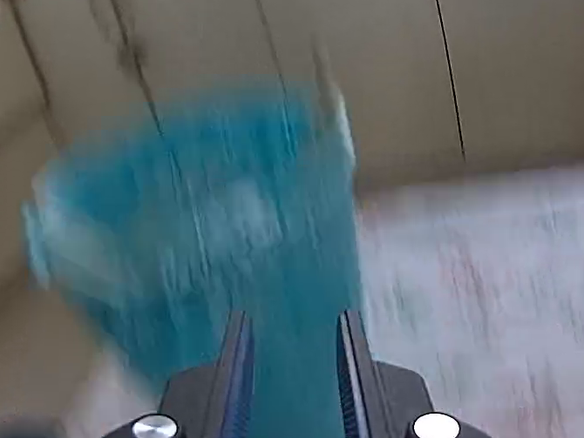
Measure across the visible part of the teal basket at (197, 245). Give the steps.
True size ≈ 12.0 cm
Edge pixels: (65, 294), (359, 280)
Size in the image = √((359 - 65)² + (294 - 280)²) = 294 px
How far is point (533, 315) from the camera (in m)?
0.296
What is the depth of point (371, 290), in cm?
35.9
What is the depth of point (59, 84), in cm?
139.7
